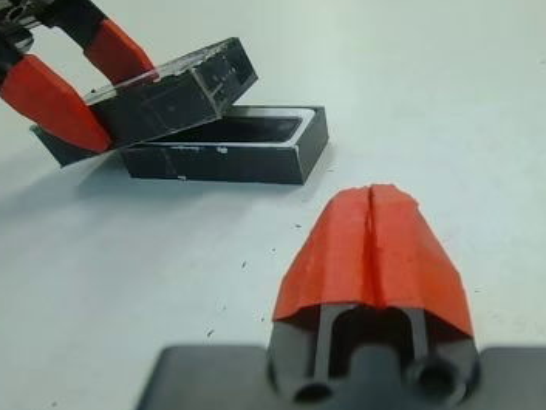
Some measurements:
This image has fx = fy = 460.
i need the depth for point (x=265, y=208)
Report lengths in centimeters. 23.1 centimeters
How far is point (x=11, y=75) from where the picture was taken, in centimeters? 24.8 centimeters
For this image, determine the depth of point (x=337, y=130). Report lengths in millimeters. 282 millimeters
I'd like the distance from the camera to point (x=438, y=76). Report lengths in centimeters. 31.5 centimeters
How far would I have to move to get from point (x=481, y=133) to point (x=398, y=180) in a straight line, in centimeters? 6.3 centimeters
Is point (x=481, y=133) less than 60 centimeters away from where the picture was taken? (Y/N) Y
